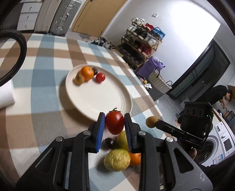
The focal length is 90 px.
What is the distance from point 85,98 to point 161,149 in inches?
8.62

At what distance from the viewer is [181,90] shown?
246.7 centimetres

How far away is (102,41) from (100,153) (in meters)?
2.633

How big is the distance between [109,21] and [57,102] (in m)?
3.071

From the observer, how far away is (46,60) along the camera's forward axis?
22.5 cm

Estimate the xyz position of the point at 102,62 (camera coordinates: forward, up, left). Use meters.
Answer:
(0.431, 0.163, 0.076)

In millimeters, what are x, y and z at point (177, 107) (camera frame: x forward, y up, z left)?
(2483, -402, -1930)

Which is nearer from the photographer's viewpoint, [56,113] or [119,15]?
[56,113]

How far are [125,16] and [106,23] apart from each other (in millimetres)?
665

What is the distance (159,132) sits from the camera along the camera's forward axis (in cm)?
34.6

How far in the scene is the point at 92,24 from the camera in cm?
196.4

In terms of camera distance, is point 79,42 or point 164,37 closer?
point 79,42

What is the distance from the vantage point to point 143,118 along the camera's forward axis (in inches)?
13.44

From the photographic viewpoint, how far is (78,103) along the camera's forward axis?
0.214 m

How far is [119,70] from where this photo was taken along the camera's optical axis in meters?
0.487

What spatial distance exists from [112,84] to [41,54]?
0.305 meters

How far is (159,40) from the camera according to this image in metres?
1.433

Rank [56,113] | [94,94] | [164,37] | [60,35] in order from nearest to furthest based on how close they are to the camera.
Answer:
[56,113]
[94,94]
[60,35]
[164,37]

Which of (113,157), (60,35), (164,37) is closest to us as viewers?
(113,157)

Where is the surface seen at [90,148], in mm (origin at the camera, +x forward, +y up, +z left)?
(64, -44, 22)

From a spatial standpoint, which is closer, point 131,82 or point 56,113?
point 56,113

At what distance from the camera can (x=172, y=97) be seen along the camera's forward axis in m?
2.614

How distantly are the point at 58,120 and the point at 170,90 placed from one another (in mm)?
2755
